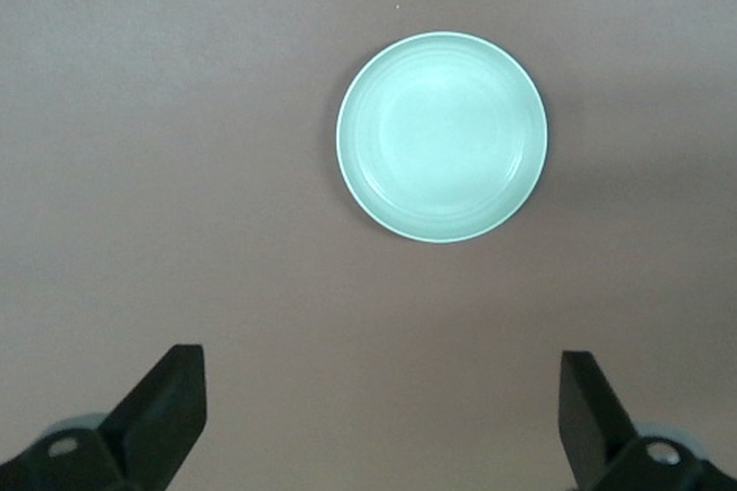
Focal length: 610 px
Operator: Width across the pale green button at x=441, y=127, please.
Robot: I'd estimate 179 millimeters.
Operator: In this picture, how far from the camera is the pale green button at x=441, y=127?
Robot: 534 millimeters or so.
